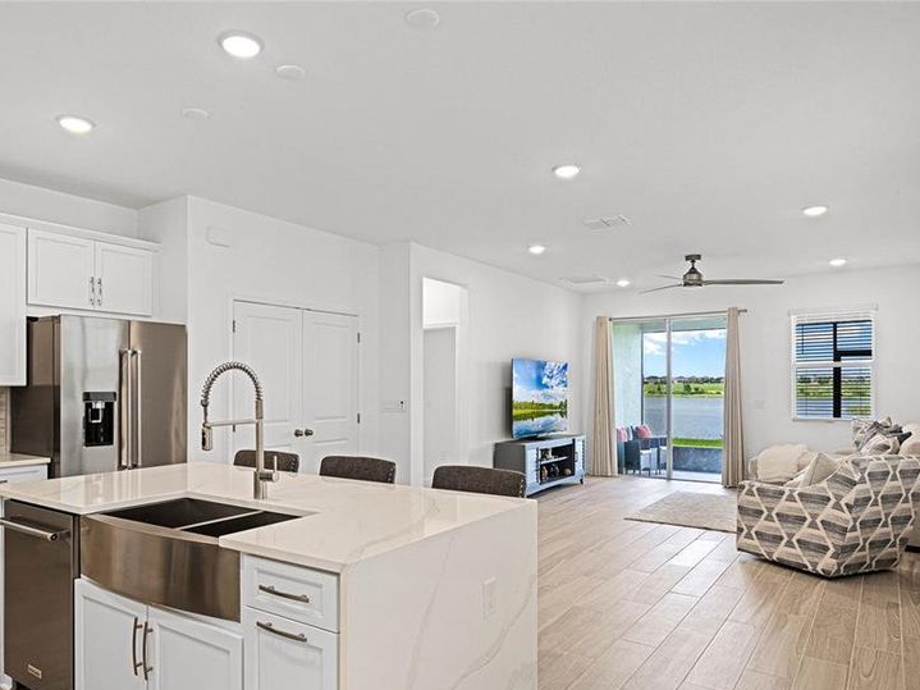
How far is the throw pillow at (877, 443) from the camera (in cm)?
554.7
